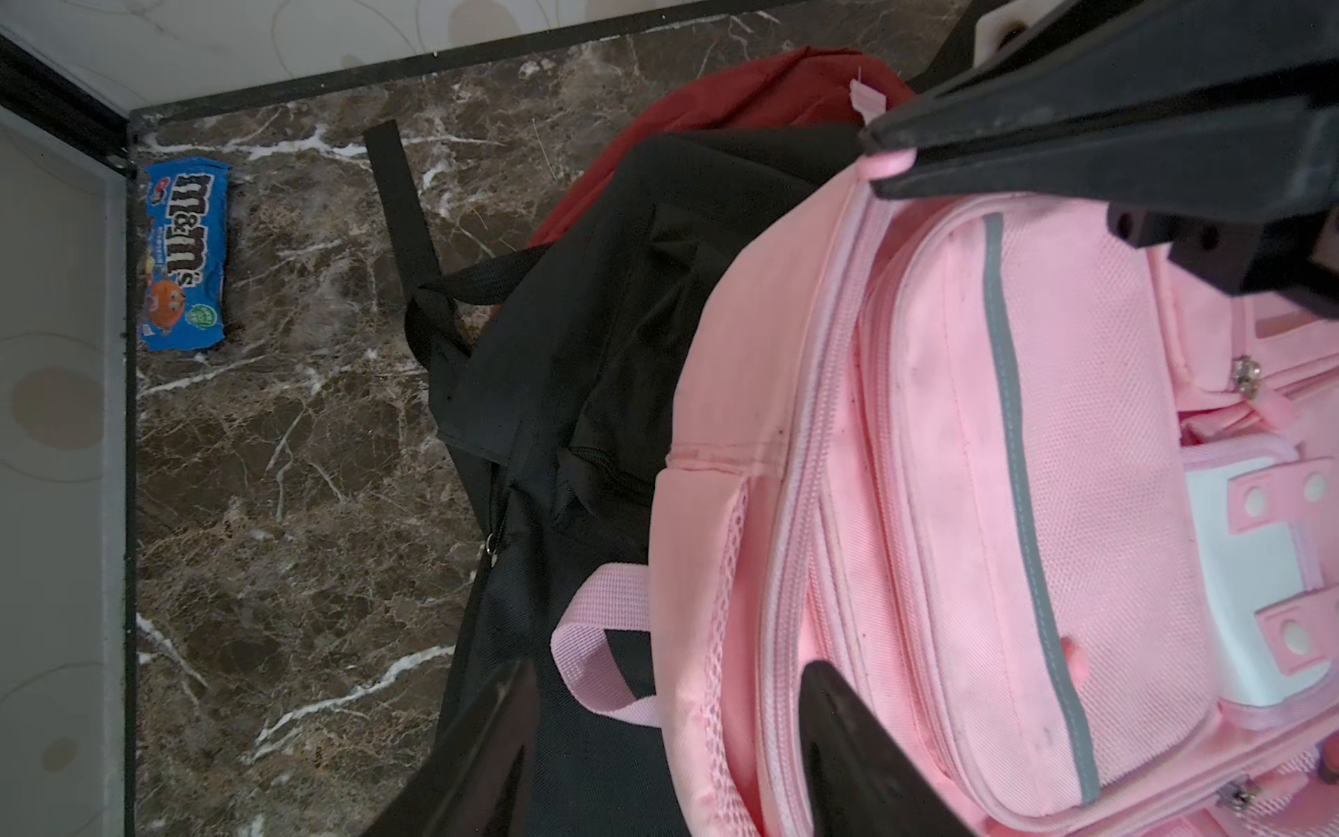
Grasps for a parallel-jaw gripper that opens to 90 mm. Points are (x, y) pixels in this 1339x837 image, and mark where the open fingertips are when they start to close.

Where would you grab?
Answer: [[135, 262], [243, 251]]

